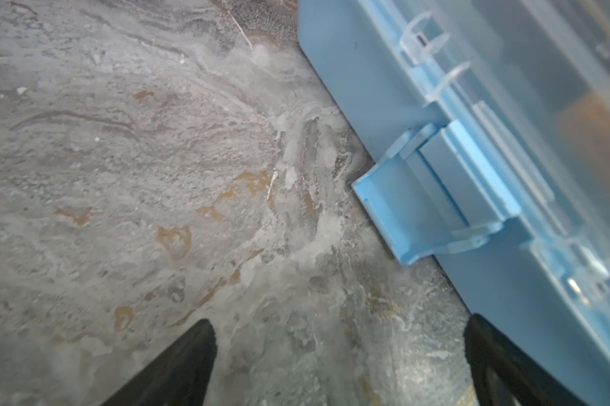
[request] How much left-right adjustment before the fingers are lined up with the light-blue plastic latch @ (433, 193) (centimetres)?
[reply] Around 3.8 centimetres right.
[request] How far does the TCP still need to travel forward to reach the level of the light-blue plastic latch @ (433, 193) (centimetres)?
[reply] 2.7 centimetres in the pointing direction.
